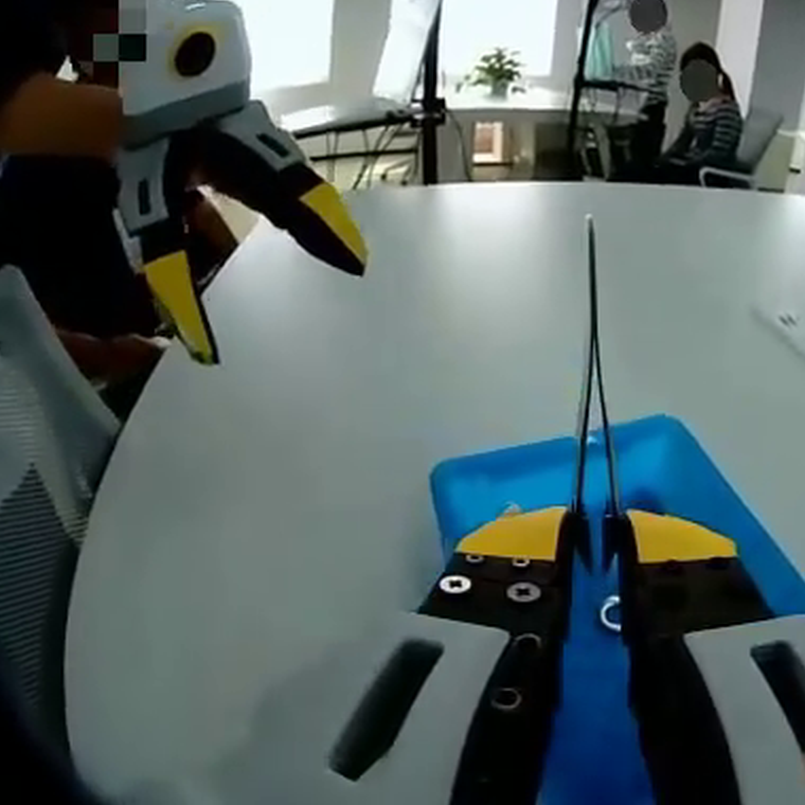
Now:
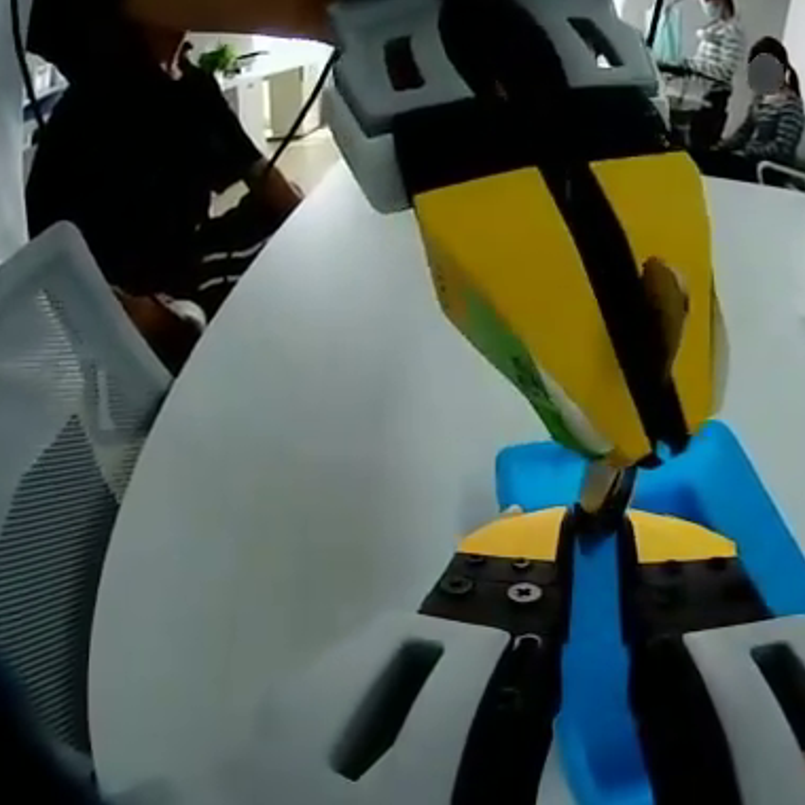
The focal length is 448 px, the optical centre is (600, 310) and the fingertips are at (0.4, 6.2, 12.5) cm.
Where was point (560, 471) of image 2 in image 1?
[501, 474]
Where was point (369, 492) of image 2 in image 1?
[325, 503]
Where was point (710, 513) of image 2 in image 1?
[671, 507]
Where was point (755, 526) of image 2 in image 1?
[721, 515]
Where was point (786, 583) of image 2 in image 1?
[772, 576]
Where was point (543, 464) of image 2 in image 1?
[482, 468]
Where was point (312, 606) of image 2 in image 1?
[279, 622]
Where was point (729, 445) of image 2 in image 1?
[680, 437]
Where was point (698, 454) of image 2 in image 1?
[648, 447]
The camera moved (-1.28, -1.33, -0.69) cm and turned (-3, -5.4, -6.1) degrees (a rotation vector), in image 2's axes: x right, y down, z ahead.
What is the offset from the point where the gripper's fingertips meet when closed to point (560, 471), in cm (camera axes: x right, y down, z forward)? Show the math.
Same point in image 1: (501, 474)
Lens distortion: too large to triangulate
Estimated depth ≈ 20.4 cm
Right of the camera ≈ -1.9 cm
Down from the camera ≈ 7.7 cm
Offset = (right, down, depth) - fingertips = (-1.9, 7.7, 20.4) - (0.4, 6.2, 12.5) = (-2.3, 1.5, 7.9) cm
If I closed now, would that point be between the fingertips? no
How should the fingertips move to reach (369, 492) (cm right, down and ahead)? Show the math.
Same point in image 1: (325, 503)
Lens distortion: too large to triangulate
Estimated depth ≈ 20.8 cm
Right of the camera ≈ -12.7 cm
Down from the camera ≈ 10.0 cm
Offset = (right, down, depth) - fingertips = (-12.7, 10.0, 20.8) - (0.4, 6.2, 12.5) = (-13.1, 3.8, 8.3) cm
If I closed now, would that point be between the fingertips? no
